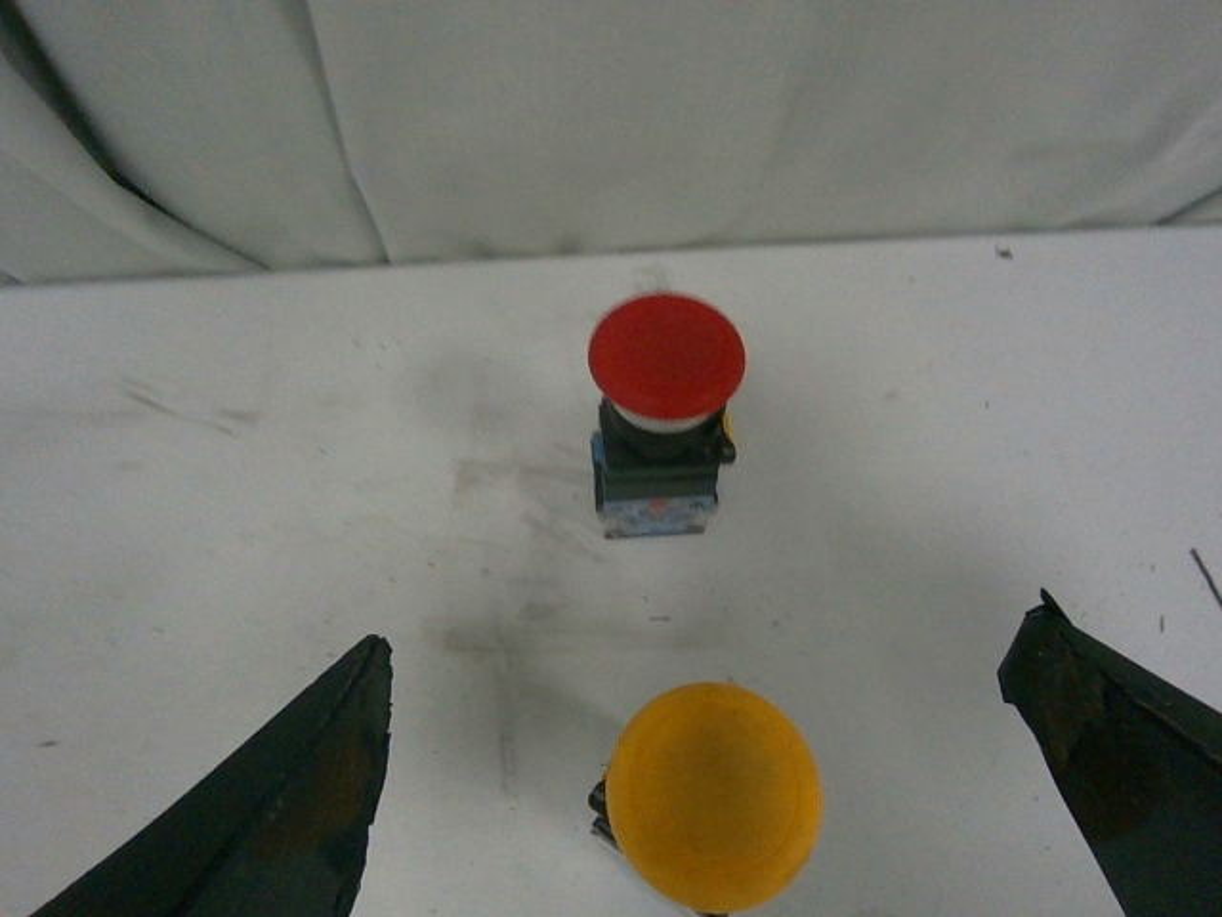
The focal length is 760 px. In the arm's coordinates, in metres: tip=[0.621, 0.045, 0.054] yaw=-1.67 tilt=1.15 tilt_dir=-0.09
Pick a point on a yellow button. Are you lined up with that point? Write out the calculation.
Yellow button: at (715, 797)
Where the gripper would land if it went straight down: (654, 740)
Error right in the image ≈ 0.011 m
Error up in the image ≈ -0.010 m
Image right, in the arm's axes = (cos(yaw), sin(yaw)) = (cos(-1.67), sin(-1.67)) = (-0.099, -0.995)
Image up, in the arm's axes = (-sin(yaw), cos(yaw)) = (0.995, -0.099)
Move = error right · image right + error up · image up = 0.011 · (-0.099, -0.995) + (-0.010) · (0.995, -0.099) = (-0.011, -0.010) m
Goal = tip + move = (0.621, 0.045) + (-0.011, -0.010) = (0.610, 0.035) m
Distance to move = √((-0.011)² + (-0.010)²) = 0.015 m
Lined up (within 0.02 m)? 0.015 < 0.02, so yes
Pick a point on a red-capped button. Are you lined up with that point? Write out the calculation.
Red-capped button: at (669, 358)
Where the gripper would land if it went straight down: (654, 740)
Error right in the image ≈ 0.004 m
Error up in the image ≈ 0.087 m
Image right, in the arm's axes = (cos(yaw), sin(yaw)) = (cos(-1.67), sin(-1.67)) = (-0.099, -0.995)
Image up, in the arm's axes = (-sin(yaw), cos(yaw)) = (0.995, -0.099)
Move = error right · image right + error up · image up = 0.004 · (-0.099, -0.995) + 0.087 · (0.995, -0.099) = (0.086, -0.013) m
Goal = tip + move = (0.621, 0.045) + (0.086, -0.013) = (0.707, 0.032) m
Distance to move = √(0.086² + (-0.013)²) = 0.087 m
Lined up (within 0.02 m)? 0.087 ≥ 0.02, so no
